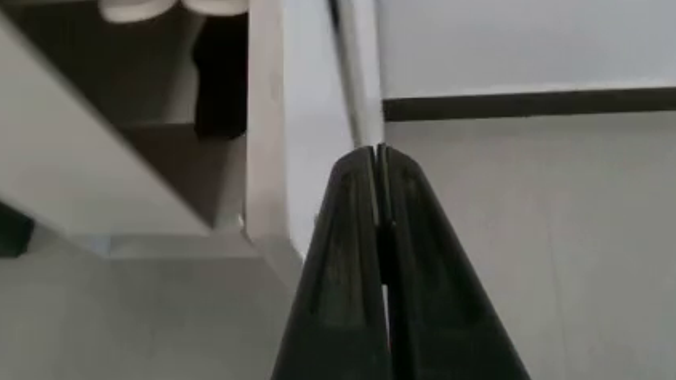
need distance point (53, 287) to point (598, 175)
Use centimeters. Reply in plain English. Going straight from point (53, 287) to point (598, 175) covers 109.6 centimeters.
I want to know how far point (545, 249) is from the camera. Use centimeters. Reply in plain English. In camera coordinates, point (545, 249) has a depth of 94.1 centimeters.
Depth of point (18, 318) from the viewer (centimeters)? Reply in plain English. The z-distance from the camera to point (18, 318) is 104.7 centimeters.
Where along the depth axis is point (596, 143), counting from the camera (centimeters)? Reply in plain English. From where the picture was taken, point (596, 143) is about 100.4 centimeters away.
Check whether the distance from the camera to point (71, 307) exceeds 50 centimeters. Yes
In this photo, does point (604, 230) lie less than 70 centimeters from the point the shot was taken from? No
